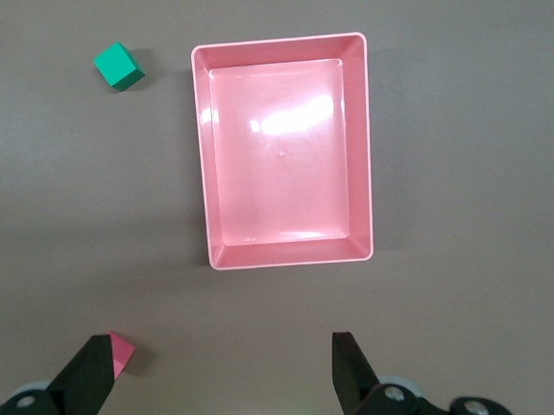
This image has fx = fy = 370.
**Question:** Which would take more wrapping paper to cover completely, the pink tray at column 282, row 103 or the green cube at column 120, row 68?
**Answer:** the pink tray

**Question:** Which would hide a smaller part of the camera image when carried close to the lens, the green cube at column 120, row 68 or the pink tray at column 282, row 103?
**Answer:** the green cube

**Question:** Would it be wrong to say the green cube at column 120, row 68 is in the right half of the picture?
**Answer:** yes

**Question:** Between the green cube at column 120, row 68 and the image centre, which has the larger pixel x-coordinate, the centre or the object?
**Answer:** the centre

